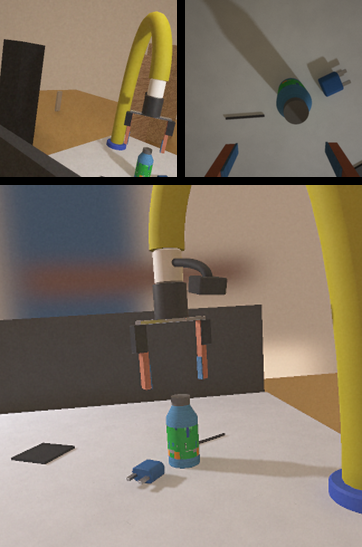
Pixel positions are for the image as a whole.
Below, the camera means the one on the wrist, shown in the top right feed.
Measured from the camera, pixel (x=343, y=108) is 26.6 cm away.
In the real scene, the bottle at pixel (x=293, y=101) and the plug at pixel (x=332, y=83) are separated by 11.6 cm, point to point.
From the lens, the bottle at pixel (x=293, y=101) is about 15.6 cm away.
Out of the plug at pixel (x=332, y=83) and pixel (x=235, y=113), the one further from the camera is pixel (x=235, y=113).
The distance from the camera to pixel (x=235, y=140) is 29.7 cm.
Measured point to point, pixel (x=343, y=108) and pixel (x=235, y=140) are 23.5 cm apart.
Between pixel (x=340, y=66) and pixel (x=252, y=166), the object deeper in the scene is pixel (x=252, y=166).
From where the picture was taken, pixel (x=200, y=106) is about 28.6 cm away.
